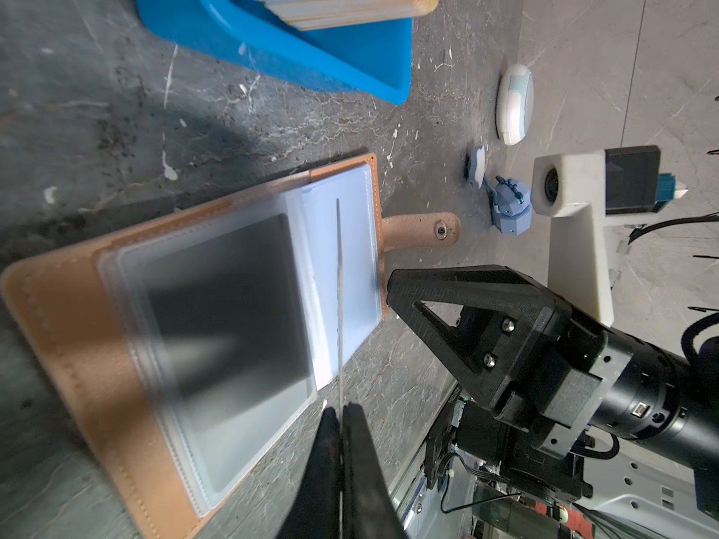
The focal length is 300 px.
Input: How far off is the spot at (255, 94) from whoever took this picture? I need it in centimeters.
Output: It's roughly 10.9 centimeters from the lens.
Input: Does the spot at (332, 332) or the spot at (171, 120) sit farther from the camera?
Output: The spot at (332, 332).
Input: How far into the scene is the black VIP card at (338, 279), counting from the camera? I need it in centimeters.
Output: About 15.8 centimeters.
